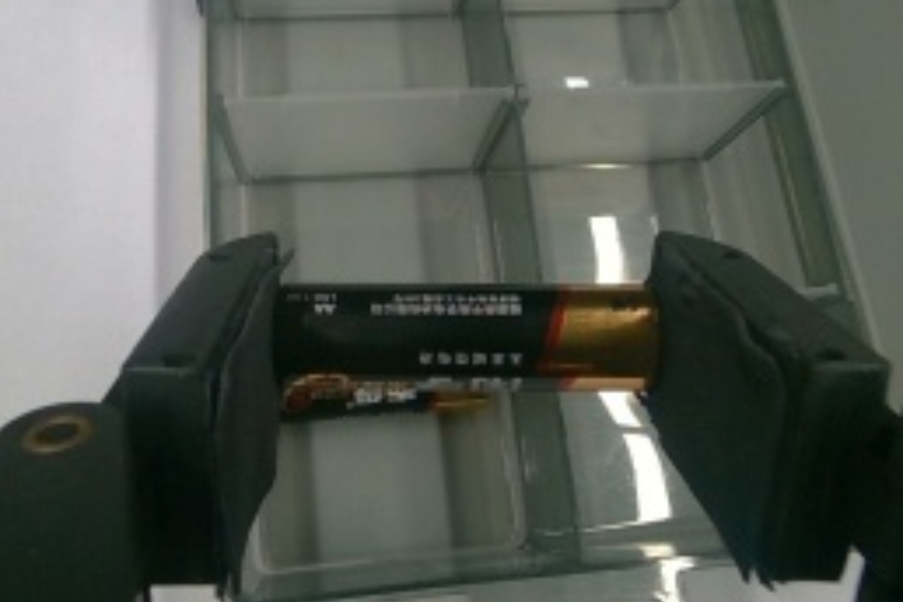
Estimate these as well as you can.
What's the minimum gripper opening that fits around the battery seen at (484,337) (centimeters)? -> 1.1 centimeters wide.
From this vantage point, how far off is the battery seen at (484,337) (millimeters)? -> Approximately 84 millimeters.
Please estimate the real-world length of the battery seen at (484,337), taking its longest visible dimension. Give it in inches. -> Best guess, 1.7 inches.
